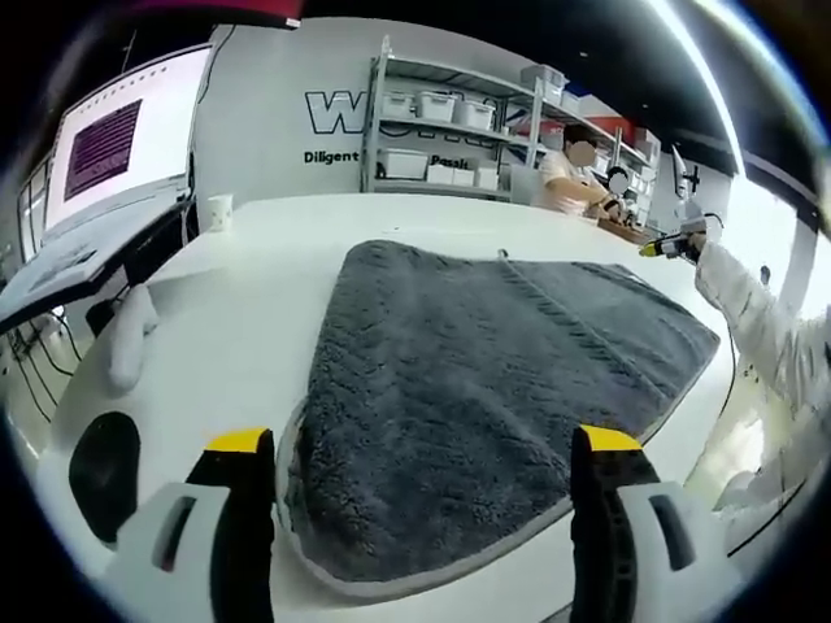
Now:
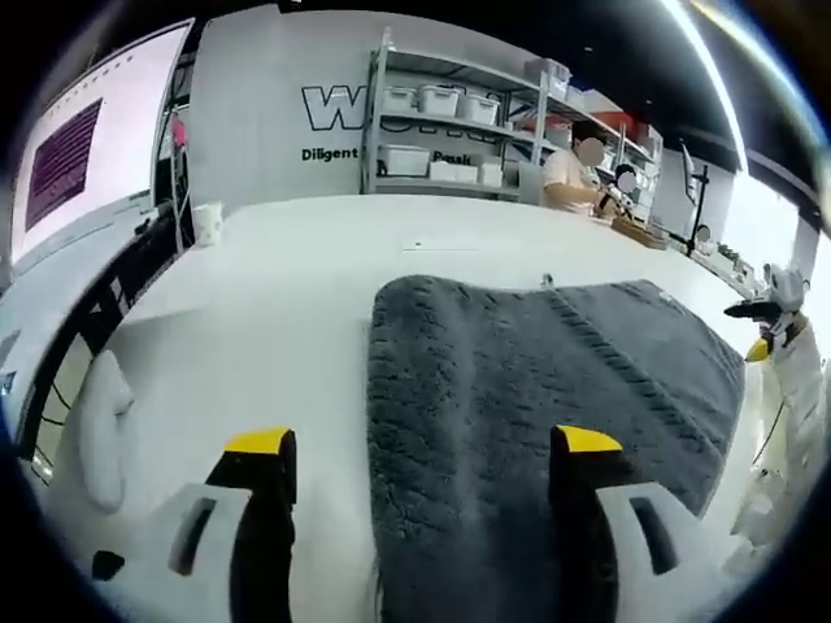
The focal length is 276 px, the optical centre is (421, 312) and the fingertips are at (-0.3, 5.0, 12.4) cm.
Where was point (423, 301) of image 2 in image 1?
[378, 255]
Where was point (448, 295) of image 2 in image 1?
[400, 254]
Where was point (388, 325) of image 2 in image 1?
[342, 275]
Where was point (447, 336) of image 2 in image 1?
[393, 285]
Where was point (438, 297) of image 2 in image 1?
[391, 255]
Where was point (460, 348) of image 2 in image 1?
[404, 296]
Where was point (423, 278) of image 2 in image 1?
[383, 241]
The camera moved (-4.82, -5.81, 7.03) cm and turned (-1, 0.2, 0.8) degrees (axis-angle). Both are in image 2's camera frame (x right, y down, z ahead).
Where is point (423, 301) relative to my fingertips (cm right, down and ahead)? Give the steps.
Match in image 1: (378, 255)
Lens distortion: small
Corrected for the turn = (378, 255) rotated by (1, -0.2, -0.8) degrees = (376, 251)
Parallax in y = 251 - 301 = -50 px
Pixels from centre = 251 - 312 = -61 px
Depth = (focal length · move down - pixels from centre · move ahead) / parallax = (276 · (-5.81) - (-61) · 7.03) / (-50) = (-1603.56 - (-428.83)) / (-50) = -1174.73 / (-50) = 23.5 cm
Right of the camera = (x - centre x) · depth / focal length = (423 - 421) · 23.5 / 276 = 0.2 cm
Down from the camera = (y - centre y) · depth / focal length = (301 - 312) · 23.5 / 276 = -0.9 cm
From the fingertips = (right, down, depth) - fingertips = (0.2, -0.9, 23.5) - (-0.3, 5.0, 12.4) = (0.5, -5.9, 11.1) cm
Between the fingers? no
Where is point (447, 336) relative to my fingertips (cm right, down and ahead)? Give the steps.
Match in image 1: (393, 285)
Lens distortion: small
Corrected for the turn = (393, 285) rotated by (1, -0.2, -0.8) degrees = (392, 281)
Parallax in x = 392 - 447 = -55 px
Pixels from centre = 392 - 421 = -29 px
Depth = (focal length · move right - pixels from centre · move ahead) / parallax = (276 · (-4.82) - (-29) · 7.03) / (-55) = (-1330.32 - (-203.87)) / (-55) = -1126.45 / (-55) = 20.5 cm
Right of the camera = (x - centre x) · depth / focal length = (447 - 421) · 20.5 / 276 = 1.9 cm
Down from the camera = (y - centre y) · depth / focal length = (336 - 312) · 20.5 / 276 = 1.8 cm
From the fingertips = (right, down, depth) - fingertips = (1.9, 1.8, 20.5) - (-0.3, 5.0, 12.4) = (2.2, -3.2, 8.1) cm
Between the fingers? no
